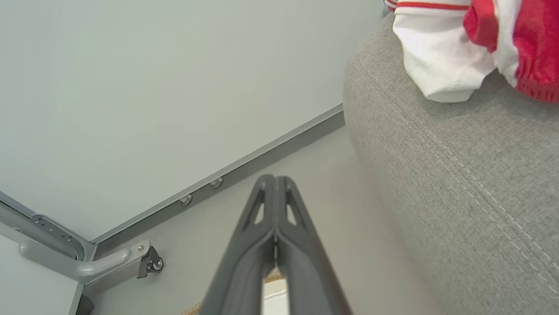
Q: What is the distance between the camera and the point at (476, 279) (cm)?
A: 19.9 cm or so.
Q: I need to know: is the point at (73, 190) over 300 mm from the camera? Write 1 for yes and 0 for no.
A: 1
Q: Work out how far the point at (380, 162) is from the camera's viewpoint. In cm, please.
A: Close to 31.4 cm.
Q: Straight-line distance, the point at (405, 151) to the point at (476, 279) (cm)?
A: Around 10.9 cm.
